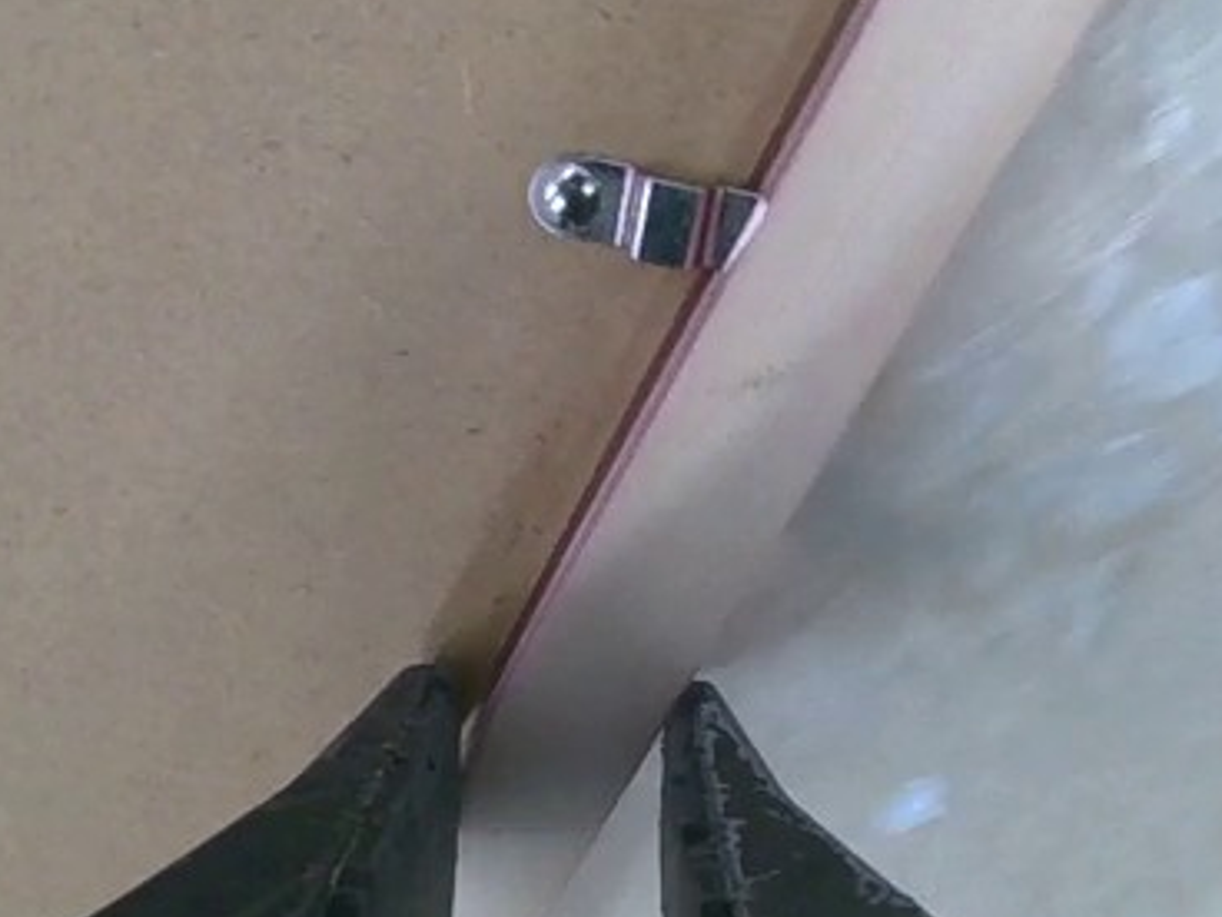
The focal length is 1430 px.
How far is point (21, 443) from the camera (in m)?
0.15
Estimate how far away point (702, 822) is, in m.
0.10
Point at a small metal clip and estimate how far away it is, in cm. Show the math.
Location: (642, 210)
Endpoints: (528, 191), (748, 239)
Size in pixels = sqrt((748 - 528)^2 + (239 - 191)^2) = 225 px
Real size ≈ 2.1 cm
Depth = focal length * real size / size in pixels = 1430 * 2.1 / 225 = 13.3 cm
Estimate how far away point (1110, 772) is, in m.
0.16
